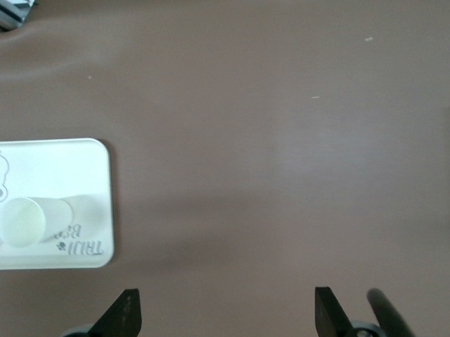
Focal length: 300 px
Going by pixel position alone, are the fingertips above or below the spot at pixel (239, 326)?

The fingertips appear above the spot at pixel (239, 326) in the 2D image.

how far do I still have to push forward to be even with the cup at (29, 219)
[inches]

Around 11.6 in to go.

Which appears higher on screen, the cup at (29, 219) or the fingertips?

In the frame, the cup at (29, 219) appears higher than the fingertips.

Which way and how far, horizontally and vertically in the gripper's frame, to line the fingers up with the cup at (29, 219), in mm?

It's 325 mm left and 29 mm down.

